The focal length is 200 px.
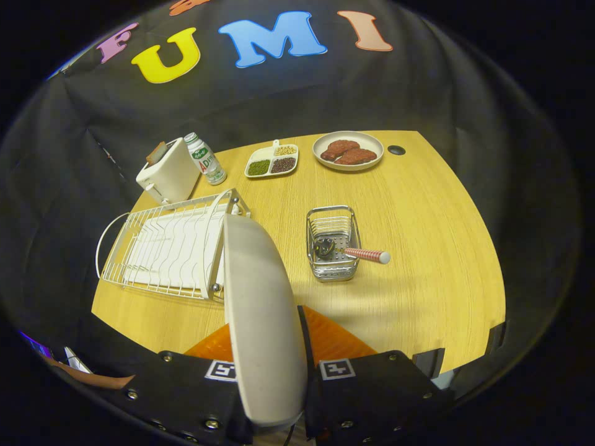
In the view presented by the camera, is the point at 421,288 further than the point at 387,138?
No

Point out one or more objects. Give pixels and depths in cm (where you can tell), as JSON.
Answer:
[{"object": "small wire basket", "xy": [333, 244]}, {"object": "white wire dish rack", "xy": [170, 248]}, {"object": "wooden table", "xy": [427, 272], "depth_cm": 29.5}, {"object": "white toaster", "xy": [168, 172], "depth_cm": 47.0}, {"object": "spoon", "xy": [362, 253]}, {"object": "small bottle", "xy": [206, 159], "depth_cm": 50.1}]

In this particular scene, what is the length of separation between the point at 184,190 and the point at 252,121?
0.434 metres

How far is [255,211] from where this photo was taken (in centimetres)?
47.7

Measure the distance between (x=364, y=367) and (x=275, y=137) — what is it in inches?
34.92

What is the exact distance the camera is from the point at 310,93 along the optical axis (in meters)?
0.629

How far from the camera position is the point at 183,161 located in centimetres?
53.6

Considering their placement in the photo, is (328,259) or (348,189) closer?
(328,259)

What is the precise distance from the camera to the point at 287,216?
1.461 feet

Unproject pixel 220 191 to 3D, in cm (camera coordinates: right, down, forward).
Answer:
(-22.3, -10.7, 56.0)

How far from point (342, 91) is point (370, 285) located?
0.774 m

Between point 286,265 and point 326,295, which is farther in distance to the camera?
point 286,265

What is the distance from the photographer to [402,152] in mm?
527

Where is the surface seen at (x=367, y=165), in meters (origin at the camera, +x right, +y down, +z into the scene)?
(0.180, -0.168, 0.479)

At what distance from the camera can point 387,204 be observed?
415 millimetres

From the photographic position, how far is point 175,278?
14.50 inches

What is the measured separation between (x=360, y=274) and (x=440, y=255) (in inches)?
6.60

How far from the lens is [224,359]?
6.8 centimetres
